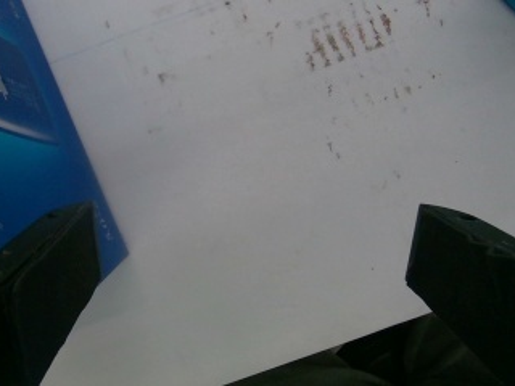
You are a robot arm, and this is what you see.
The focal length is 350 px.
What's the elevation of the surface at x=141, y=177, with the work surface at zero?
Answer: 0.0 centimeters
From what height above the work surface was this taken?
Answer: 28.2 centimeters
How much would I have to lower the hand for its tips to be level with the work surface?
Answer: 17.0 centimeters
